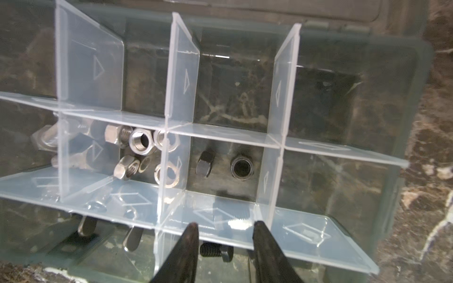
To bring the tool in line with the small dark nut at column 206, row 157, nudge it left.
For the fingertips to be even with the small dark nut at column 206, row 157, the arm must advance 5.9 cm.
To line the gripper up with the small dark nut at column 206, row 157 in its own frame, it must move 1.1 cm up.
